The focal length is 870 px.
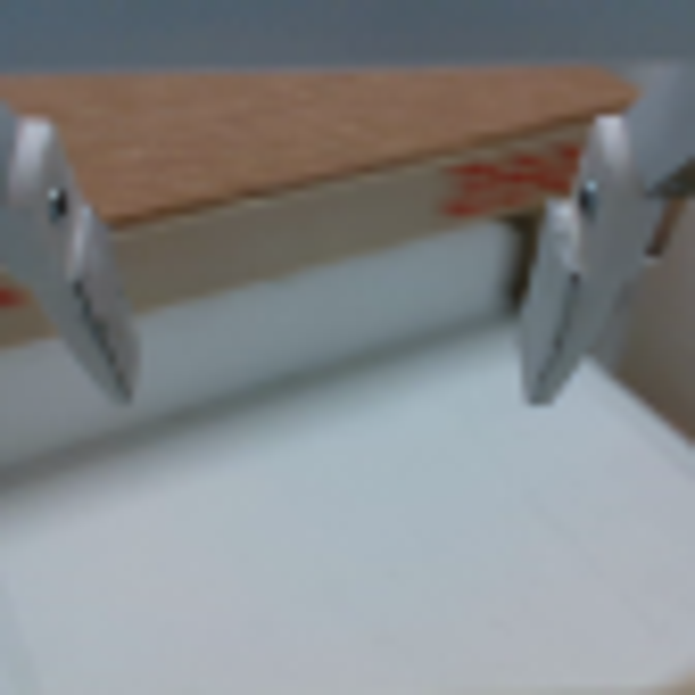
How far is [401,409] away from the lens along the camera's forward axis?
41.5 centimetres

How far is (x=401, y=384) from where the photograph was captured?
1.404 ft

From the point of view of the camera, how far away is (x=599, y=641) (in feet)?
1.077

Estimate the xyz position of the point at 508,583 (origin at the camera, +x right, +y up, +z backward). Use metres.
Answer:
(0.060, -0.093, -0.345)

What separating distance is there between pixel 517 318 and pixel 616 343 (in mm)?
57

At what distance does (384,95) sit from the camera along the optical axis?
401 millimetres

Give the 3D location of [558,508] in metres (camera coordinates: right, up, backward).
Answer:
(0.087, -0.069, -0.377)

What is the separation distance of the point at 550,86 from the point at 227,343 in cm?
19.6

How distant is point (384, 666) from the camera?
0.314m

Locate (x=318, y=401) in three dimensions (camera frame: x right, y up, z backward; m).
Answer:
(-0.018, -0.025, -0.414)

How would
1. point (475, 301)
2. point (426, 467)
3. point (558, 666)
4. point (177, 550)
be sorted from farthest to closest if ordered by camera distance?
point (475, 301) → point (426, 467) → point (177, 550) → point (558, 666)

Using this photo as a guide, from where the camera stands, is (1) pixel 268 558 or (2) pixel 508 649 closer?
(2) pixel 508 649

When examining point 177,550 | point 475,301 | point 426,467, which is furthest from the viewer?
point 475,301

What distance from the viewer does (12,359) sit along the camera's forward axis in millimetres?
341

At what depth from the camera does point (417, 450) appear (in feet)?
1.299

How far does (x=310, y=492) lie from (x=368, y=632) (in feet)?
0.230

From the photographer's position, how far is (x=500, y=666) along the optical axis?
0.317 metres

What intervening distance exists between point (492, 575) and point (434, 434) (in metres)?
0.078

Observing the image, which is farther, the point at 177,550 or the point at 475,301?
the point at 475,301

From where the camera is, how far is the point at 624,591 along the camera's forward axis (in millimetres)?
346

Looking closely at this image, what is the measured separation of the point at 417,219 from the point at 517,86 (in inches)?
3.66

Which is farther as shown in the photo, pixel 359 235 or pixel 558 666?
pixel 359 235

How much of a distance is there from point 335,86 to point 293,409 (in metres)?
0.152
